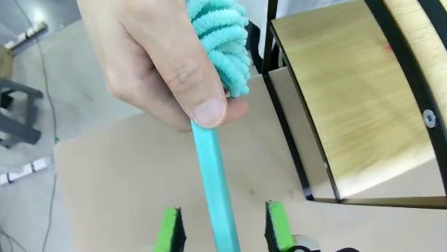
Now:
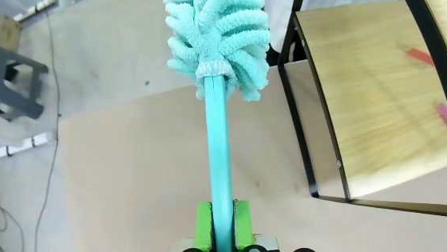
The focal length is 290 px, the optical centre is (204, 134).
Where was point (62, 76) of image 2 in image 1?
[57, 100]
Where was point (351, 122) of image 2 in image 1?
[334, 123]
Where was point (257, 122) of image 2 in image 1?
[246, 131]
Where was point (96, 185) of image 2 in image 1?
[94, 205]
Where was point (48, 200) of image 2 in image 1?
[52, 224]
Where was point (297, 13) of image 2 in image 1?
[272, 21]
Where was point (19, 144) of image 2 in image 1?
[19, 170]
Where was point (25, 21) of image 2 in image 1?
[16, 48]
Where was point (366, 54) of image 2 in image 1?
[345, 54]
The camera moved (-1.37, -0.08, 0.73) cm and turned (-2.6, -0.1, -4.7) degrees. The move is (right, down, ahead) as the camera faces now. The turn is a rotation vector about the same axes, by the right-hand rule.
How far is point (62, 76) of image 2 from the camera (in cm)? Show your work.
Same point in image 1: (57, 100)
Lens distortion: too large to triangulate
Estimated depth ≈ 158.7 cm
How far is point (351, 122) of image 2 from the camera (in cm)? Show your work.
Same point in image 1: (334, 123)
Lens distortion: too large to triangulate
Estimated depth ≈ 25.7 cm
